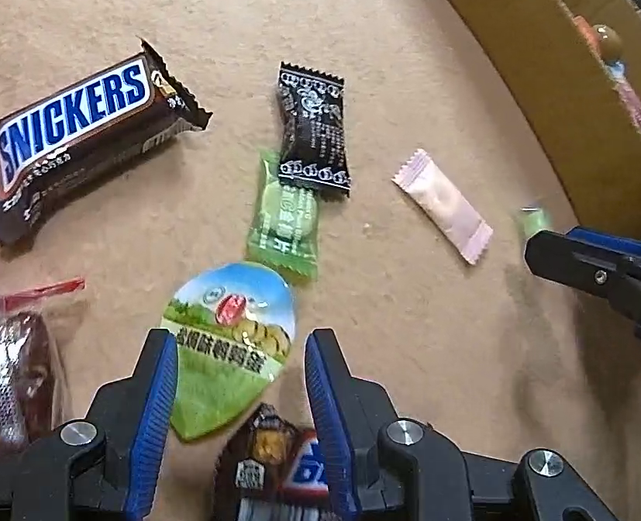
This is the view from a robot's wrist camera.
From the viewpoint of this photo, the spot at pixel (118, 84) is 12.6 cm away.
From the viewpoint of this photo, the spot at pixel (15, 412) is 8.7 cm away.
From the viewpoint of this photo, the spot at pixel (70, 48) is 14.1 cm away.
From the viewpoint of this photo, the spot at pixel (111, 52) is 14.8 cm away.
From the viewpoint of this photo, the spot at pixel (36, 62) is 13.4 cm away.
From the viewpoint of this photo, the spot at pixel (355, 500) is 7.1 cm away.
